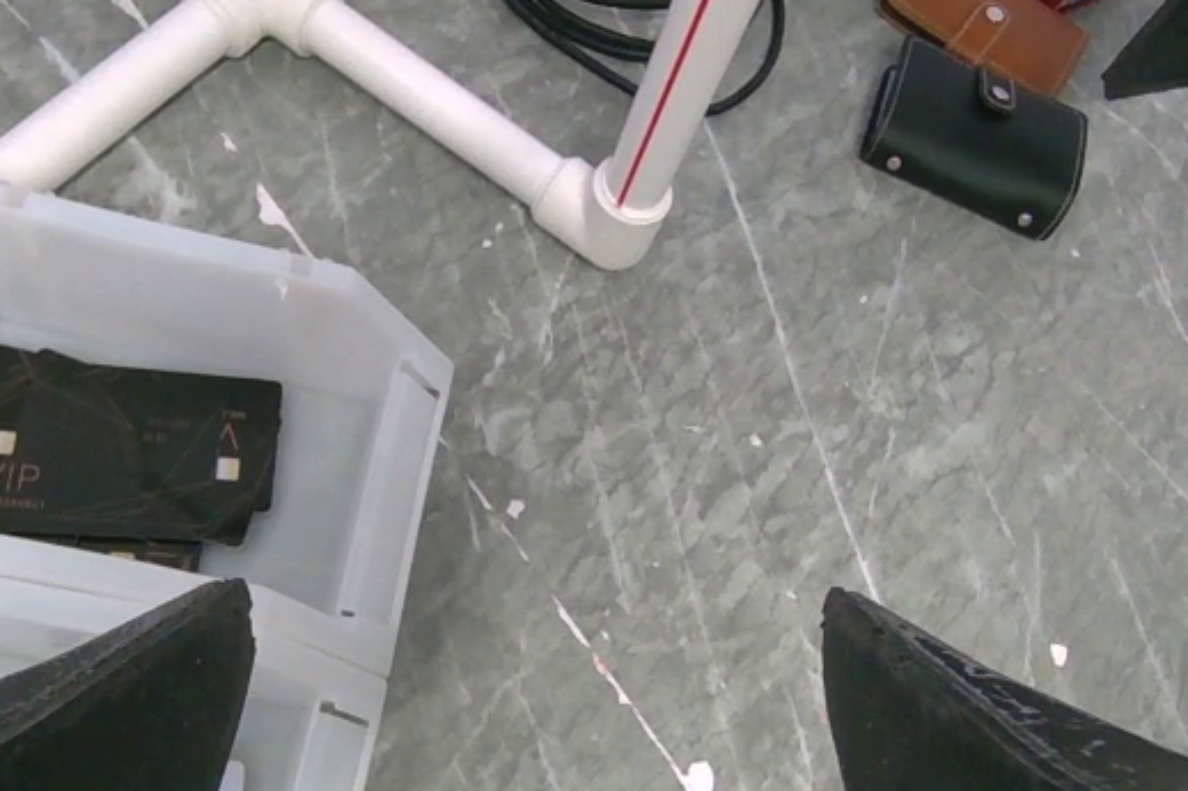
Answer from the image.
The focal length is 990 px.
Would a ruler show the black card holder as wider than 6 inches? Return a boolean. Answer: false
Give the true size of the black card holder along its longest axis. Answer: Around 4.4 inches, longest side.
Not the pixel distance, the real one: how far is the tan stitched leather wallet at (950, 1) from the black card holder at (971, 138)? Answer: Roughly 3.9 inches in a straight line.
What distance is the tan stitched leather wallet from the camera at? Answer: Approximately 20.8 inches.
